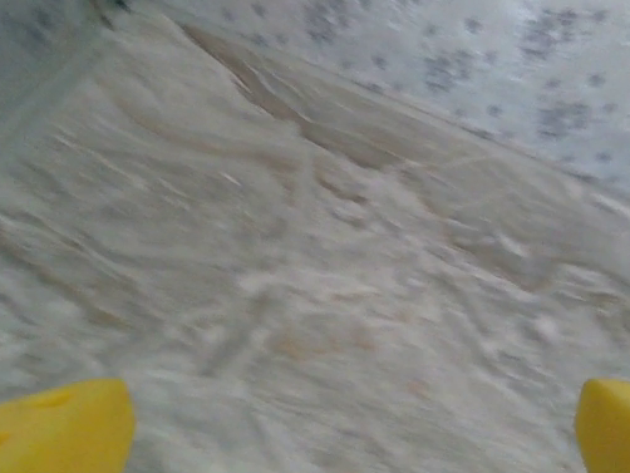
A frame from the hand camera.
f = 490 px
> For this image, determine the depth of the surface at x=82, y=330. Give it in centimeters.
25.9cm
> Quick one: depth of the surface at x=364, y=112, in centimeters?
41.6cm
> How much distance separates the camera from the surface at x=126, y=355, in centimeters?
25.7cm
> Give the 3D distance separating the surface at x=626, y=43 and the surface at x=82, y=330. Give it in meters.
0.431m
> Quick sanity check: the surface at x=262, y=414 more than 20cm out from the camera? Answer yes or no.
yes
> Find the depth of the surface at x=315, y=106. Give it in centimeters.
40.4cm
